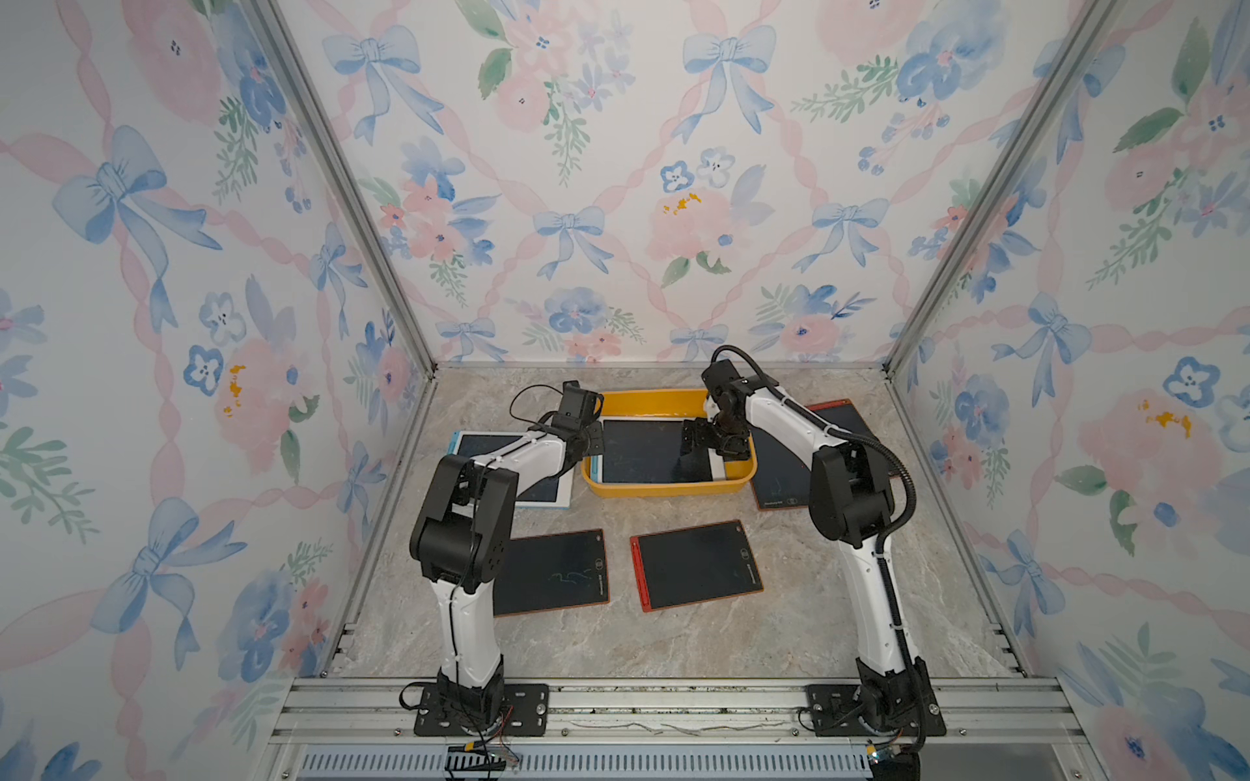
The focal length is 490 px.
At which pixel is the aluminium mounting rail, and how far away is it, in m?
(585, 713), 0.768 m
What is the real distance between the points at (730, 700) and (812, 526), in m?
0.33
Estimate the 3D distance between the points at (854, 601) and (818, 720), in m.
0.23
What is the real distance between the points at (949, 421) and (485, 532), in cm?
100.9
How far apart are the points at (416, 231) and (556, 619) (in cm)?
80.1
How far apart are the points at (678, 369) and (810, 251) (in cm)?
40.1
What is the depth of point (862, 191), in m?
0.93
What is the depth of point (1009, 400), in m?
0.89
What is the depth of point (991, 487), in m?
0.93
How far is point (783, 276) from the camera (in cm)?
106.7
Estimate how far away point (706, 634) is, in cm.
83.2
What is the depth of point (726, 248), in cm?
101.9
